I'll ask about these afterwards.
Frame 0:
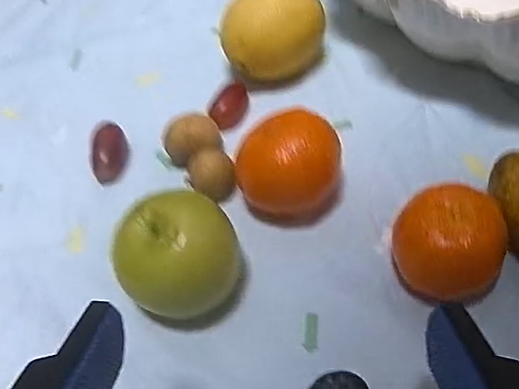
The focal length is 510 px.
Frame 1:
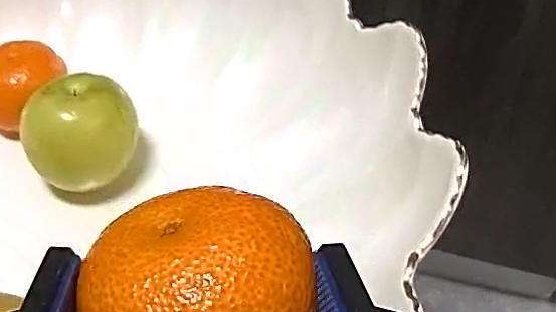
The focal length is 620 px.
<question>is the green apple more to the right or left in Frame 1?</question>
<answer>left</answer>
